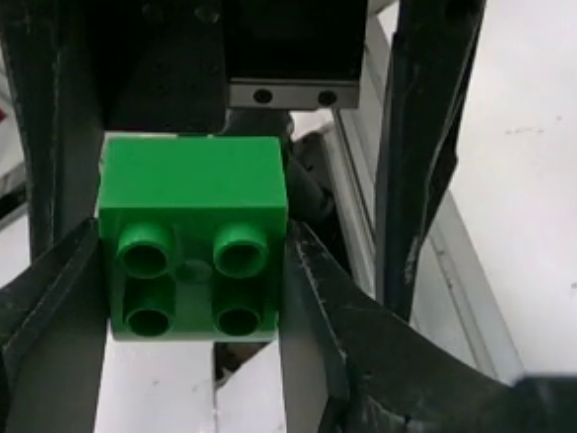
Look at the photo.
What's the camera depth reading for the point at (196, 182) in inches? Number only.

5.1

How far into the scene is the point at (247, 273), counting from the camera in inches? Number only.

5.2

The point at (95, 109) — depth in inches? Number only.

8.4

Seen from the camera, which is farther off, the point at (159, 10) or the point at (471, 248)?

point at (471, 248)

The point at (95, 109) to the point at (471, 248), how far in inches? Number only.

14.3

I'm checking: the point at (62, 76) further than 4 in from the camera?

yes

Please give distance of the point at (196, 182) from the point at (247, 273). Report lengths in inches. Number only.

0.7

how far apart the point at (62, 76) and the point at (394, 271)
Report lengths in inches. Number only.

3.6

